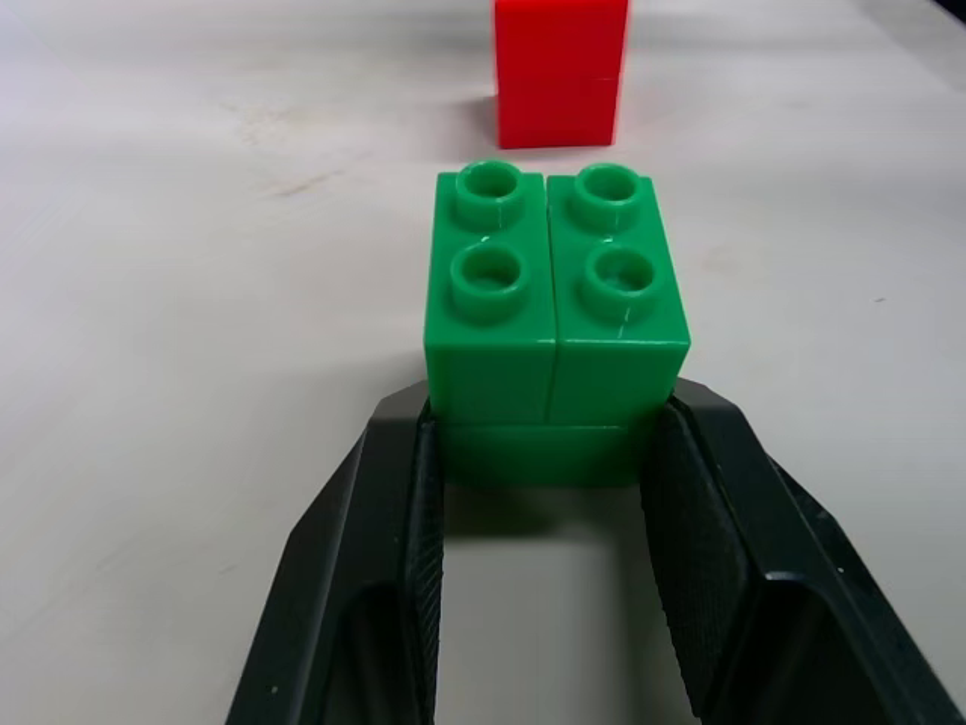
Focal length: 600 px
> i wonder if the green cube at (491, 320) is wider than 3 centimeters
Nope.
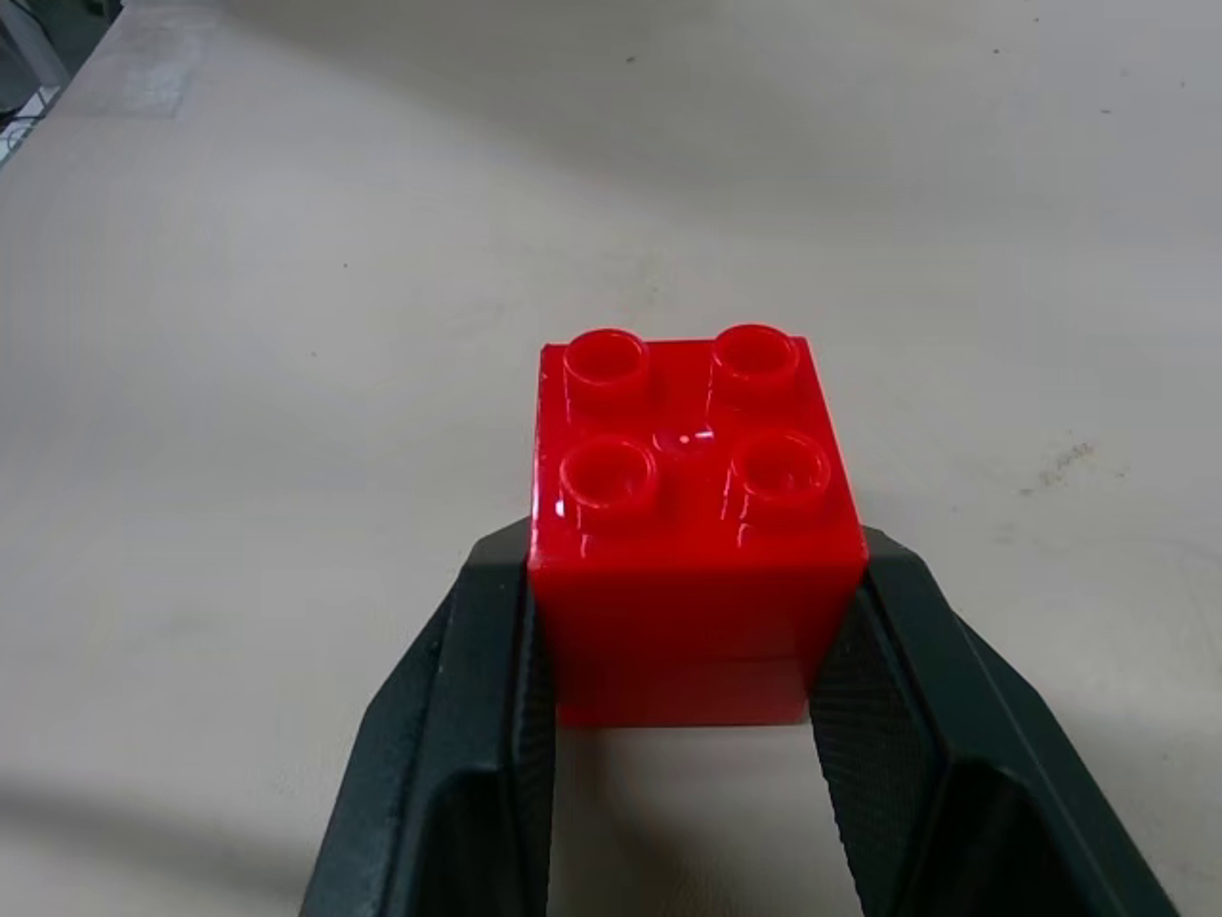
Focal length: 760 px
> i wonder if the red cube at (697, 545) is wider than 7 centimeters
Nope.
